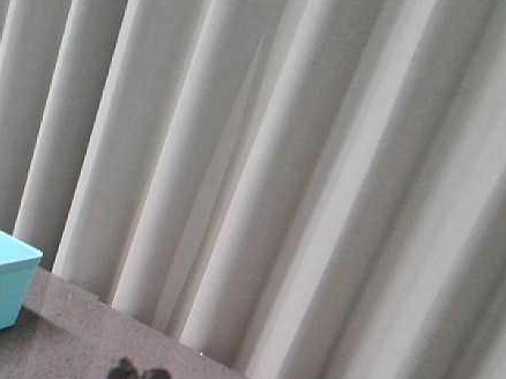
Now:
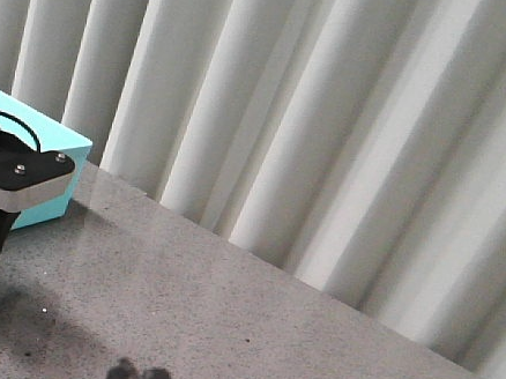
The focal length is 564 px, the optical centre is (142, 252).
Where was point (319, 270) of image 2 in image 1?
[267, 370]
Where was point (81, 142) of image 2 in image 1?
[31, 254]
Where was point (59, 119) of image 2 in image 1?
[10, 232]
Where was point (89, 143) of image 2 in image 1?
[39, 254]
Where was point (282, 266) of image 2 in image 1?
[232, 366]
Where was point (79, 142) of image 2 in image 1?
[29, 254]
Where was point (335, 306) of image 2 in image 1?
out of view
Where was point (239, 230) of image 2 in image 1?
[189, 331]
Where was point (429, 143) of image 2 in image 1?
[355, 247]
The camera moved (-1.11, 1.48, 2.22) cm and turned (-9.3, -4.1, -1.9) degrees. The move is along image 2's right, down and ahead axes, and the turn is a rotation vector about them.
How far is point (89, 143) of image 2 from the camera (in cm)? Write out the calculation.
Same point in image 1: (39, 254)
Lens distortion: small
Corrected for the turn = (39, 254) rotated by (9.3, 4.1, 1.9) degrees = (81, 159)
Parallax in y = 159 - 143 = 16 px
Pixels from centre = 159 - 252 = -93 px
Depth = (focal length · move down - pixels from centre · move ahead) / parallax = (564 · 1.48 - (-93) · 2.22) / 16 = (834.72 - (-206.46)) / 16 = 1041.18 / 16 = 65.1 cm
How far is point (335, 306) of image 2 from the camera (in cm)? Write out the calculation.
Same point in image 1: out of view, so can't triangulate
Depth ≈ 72.1 cm
